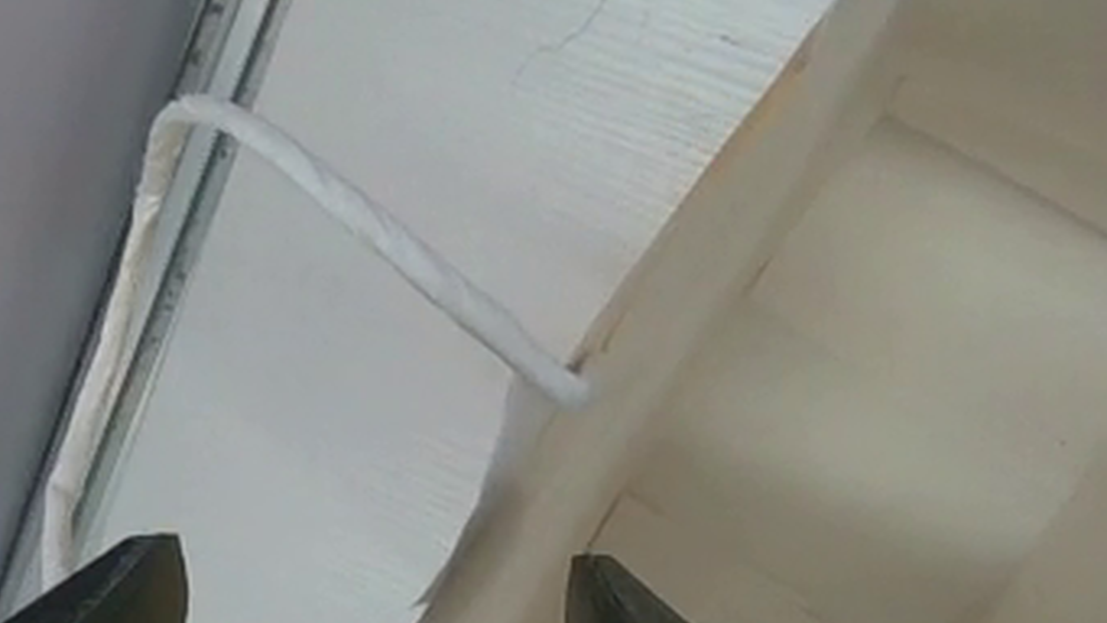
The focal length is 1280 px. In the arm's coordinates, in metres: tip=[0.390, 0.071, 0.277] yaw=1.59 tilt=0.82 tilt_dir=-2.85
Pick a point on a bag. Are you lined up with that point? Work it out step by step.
Bag: at (1020, 413)
Spot straight below the gripper: (645, 402)
Offset right in the image ≈ 0.107 m
Offset up in the image ≈ -0.001 m
Image right, in the arm's axes = (cos(yaw), sin(yaw)) = (cos(1.59), sin(1.59)) = (-0.019, 1.000)
Image up, in the arm's axes = (-sin(yaw), cos(yaw)) = (-1.000, -0.019)
Move = offset right · image right + offset up · image up = 0.107 · (-0.019, 1.000) + (-0.001) · (-1.000, -0.019) = (-0.001, 0.107) m
New position = tip + move = (0.390, 0.071) + (-0.001, 0.107) = (0.389, 0.178) m
Distance to move = √((-0.001)² + 0.107²) = 0.107 m
Lined up (within 0.02 m)? 0.107 ≥ 0.02, so no
